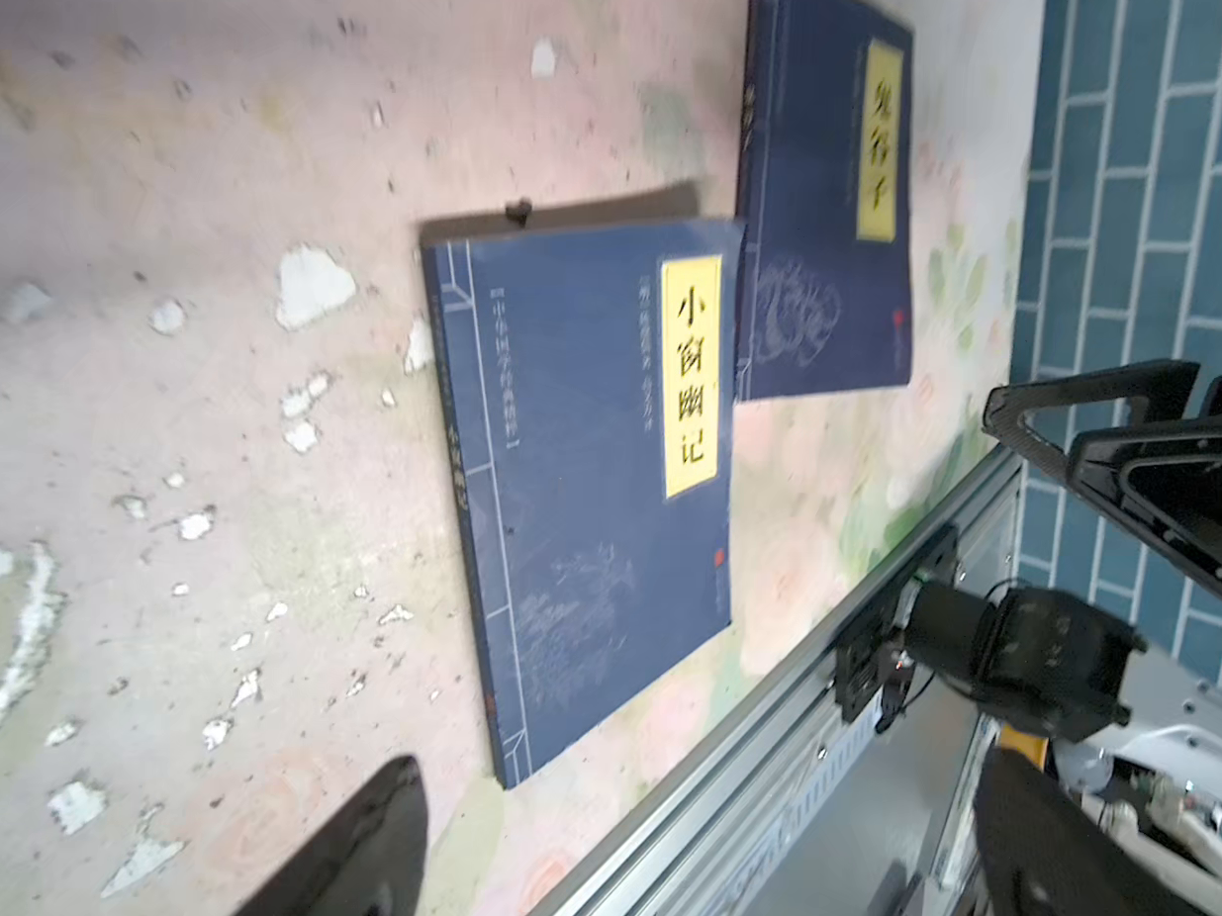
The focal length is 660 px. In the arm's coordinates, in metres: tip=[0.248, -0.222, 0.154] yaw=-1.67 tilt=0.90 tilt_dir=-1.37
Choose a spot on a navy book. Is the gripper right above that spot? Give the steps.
Navy book: at (826, 327)
Spot straight below the gripper: (307, 501)
Error right in the picture ≈ 0.246 m
Error up in the picture ≈ 0.015 m
Picture right, in the arm's axes = (cos(yaw), sin(yaw)) = (cos(-1.67), sin(-1.67)) = (-0.099, -0.995)
Picture up, in the arm's axes = (-sin(yaw), cos(yaw)) = (0.995, -0.099)
Move = error right · picture right + error up · picture up = 0.246 · (-0.099, -0.995) + 0.015 · (0.995, -0.099) = (-0.009, -0.246) m
Target = tip + move = (0.248, -0.222) + (-0.009, -0.246) = (0.239, -0.468) m
Distance to move = √((-0.009)² + (-0.246)²) = 0.246 m
Lined up (within 0.02 m)? 0.246 ≥ 0.02, so no
